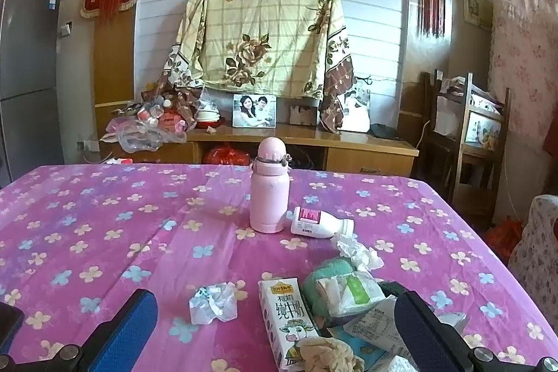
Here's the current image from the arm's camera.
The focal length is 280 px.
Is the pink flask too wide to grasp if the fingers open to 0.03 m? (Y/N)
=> Y
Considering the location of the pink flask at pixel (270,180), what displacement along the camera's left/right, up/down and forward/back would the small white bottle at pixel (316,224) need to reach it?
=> left 0.078 m, up 0.073 m, back 0.013 m
